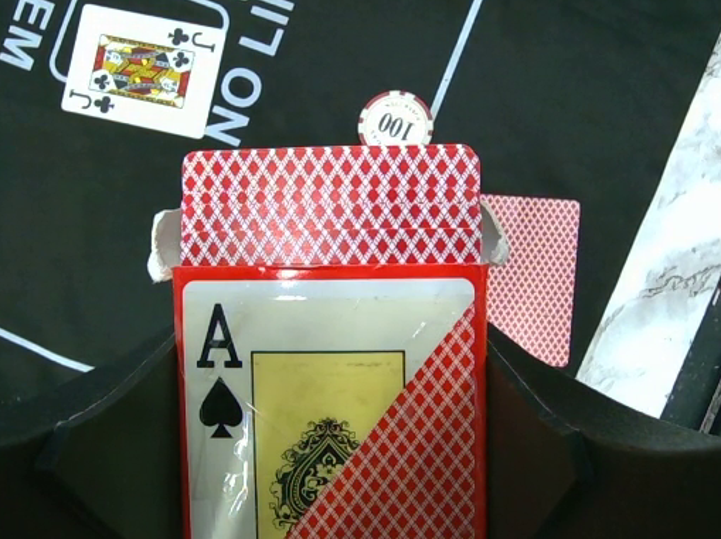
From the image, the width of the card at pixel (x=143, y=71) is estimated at 6.2 centimeters.
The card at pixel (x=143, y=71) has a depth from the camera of 31.4 centimeters.
